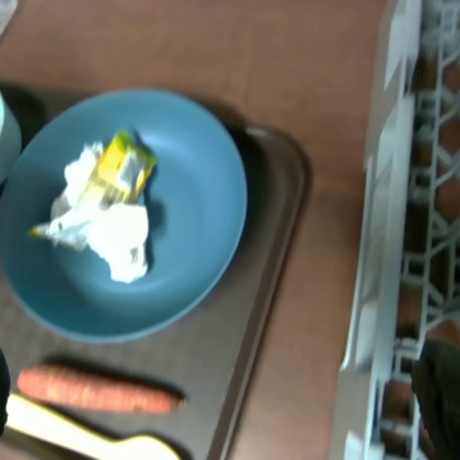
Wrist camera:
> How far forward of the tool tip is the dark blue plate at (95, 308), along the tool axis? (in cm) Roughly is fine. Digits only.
20
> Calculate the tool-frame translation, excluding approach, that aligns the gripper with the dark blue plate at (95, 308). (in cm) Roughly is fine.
left: 9; down: 12
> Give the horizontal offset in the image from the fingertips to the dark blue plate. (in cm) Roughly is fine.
left: 9
